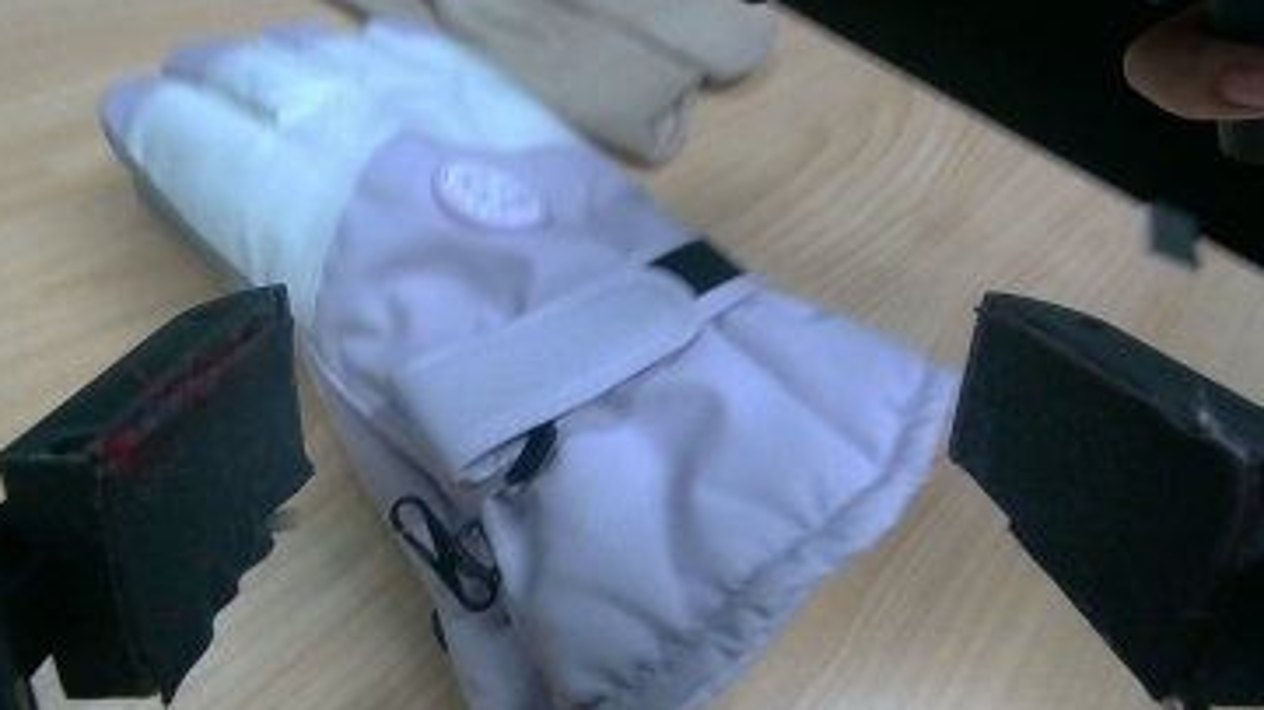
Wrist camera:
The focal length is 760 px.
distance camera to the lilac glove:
6 in
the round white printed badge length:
1 in
